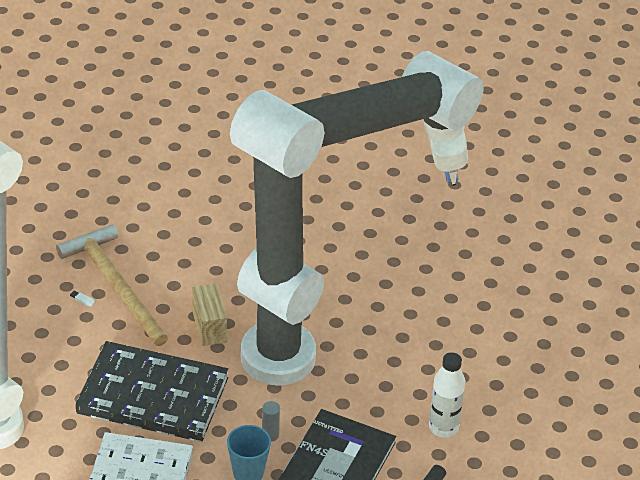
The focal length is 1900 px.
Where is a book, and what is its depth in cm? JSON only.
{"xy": [152, 391], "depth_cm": 311.3}
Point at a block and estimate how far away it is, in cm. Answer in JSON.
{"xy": [209, 314], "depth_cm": 319.5}
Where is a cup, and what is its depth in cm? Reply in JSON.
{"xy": [248, 451], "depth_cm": 302.7}
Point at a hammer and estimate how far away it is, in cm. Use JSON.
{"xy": [113, 276], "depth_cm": 330.2}
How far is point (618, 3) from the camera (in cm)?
398.6
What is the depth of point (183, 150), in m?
3.589
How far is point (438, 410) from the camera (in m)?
3.058
